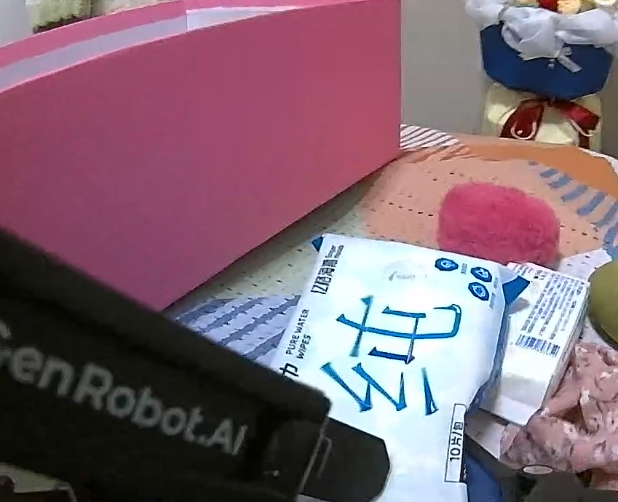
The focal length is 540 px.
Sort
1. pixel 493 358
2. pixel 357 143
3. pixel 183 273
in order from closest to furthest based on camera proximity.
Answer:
pixel 493 358
pixel 183 273
pixel 357 143

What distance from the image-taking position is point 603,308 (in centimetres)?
20.3

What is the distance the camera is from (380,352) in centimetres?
14.1

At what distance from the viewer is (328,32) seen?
0.850ft

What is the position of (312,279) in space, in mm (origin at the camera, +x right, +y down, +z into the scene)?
(1, 8, 165)

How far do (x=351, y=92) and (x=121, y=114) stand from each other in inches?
5.87

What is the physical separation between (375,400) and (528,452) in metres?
0.051

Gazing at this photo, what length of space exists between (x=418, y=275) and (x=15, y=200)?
12.7 cm

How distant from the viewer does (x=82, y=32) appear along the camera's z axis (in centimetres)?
35.2

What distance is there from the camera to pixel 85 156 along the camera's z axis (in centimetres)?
17.2

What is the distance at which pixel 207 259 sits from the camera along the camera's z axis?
0.237m

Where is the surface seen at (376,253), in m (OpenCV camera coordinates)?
(0.021, 0.001, 0.167)

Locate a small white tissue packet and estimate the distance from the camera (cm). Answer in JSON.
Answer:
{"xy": [543, 330], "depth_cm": 18.3}

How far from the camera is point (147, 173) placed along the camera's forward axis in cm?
19.6

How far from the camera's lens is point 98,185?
179 millimetres

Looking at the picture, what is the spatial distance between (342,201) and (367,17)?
0.114 metres

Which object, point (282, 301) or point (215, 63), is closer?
point (215, 63)

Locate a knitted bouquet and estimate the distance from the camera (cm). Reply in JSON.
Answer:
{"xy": [550, 27], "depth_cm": 60.5}

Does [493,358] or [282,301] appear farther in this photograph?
[282,301]
